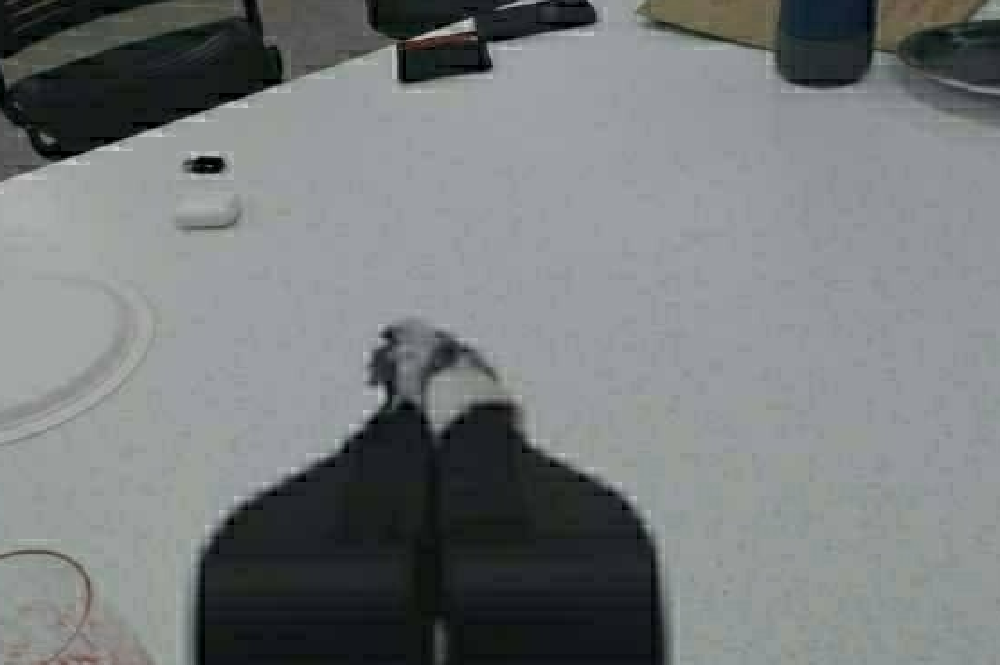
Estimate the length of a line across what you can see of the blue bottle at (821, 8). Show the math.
Physical span ~ 8.2 cm
Edge pixels: (782, 5), (877, 13)
Apparent span = sqrt((877 - 782)**2 + (13 - 5)**2) = 95 px
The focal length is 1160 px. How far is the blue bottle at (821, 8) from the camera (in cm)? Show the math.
Distance from the camera = focal length * physical span / apparent span = 1160 * 8.2 / 95 = 100.1 cm
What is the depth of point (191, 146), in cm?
109.5
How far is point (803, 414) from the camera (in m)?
0.72
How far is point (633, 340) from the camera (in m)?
0.79
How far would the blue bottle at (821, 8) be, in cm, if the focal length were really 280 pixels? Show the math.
Distance from the camera = focal length * physical span / apparent span = 280 * 8.2 / 95 = 24.2 cm
